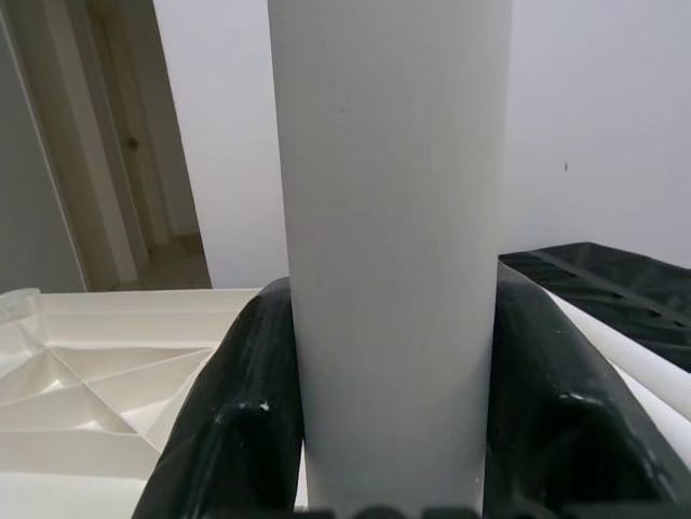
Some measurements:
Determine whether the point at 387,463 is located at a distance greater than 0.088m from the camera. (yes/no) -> no
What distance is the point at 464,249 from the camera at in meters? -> approximately 0.061m
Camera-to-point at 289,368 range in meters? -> approximately 0.067m
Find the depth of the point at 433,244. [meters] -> approximately 0.059m
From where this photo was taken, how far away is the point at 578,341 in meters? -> approximately 0.062m
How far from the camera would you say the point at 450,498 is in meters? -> approximately 0.072m
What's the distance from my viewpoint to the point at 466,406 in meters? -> approximately 0.067m
